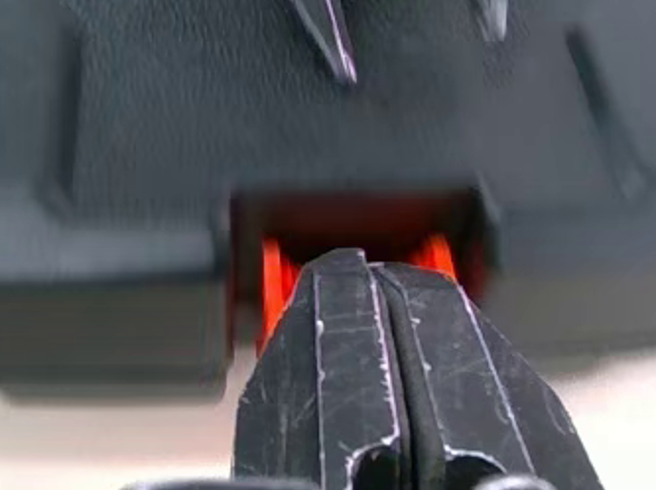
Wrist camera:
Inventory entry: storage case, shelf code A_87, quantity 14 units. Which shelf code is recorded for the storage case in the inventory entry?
A_87
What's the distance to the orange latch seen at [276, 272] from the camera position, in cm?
Estimated at 11.3 cm.
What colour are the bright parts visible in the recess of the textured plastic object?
Orange-red
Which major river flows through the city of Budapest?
The Danube
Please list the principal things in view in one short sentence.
The photo shows a pair of gripper jaws, a dark textured plastic object with a recess, bright orange parts in the recess, and a pale surface.
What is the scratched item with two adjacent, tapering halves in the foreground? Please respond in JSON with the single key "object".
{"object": "gripper jaws"}
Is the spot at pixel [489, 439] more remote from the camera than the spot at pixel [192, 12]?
no
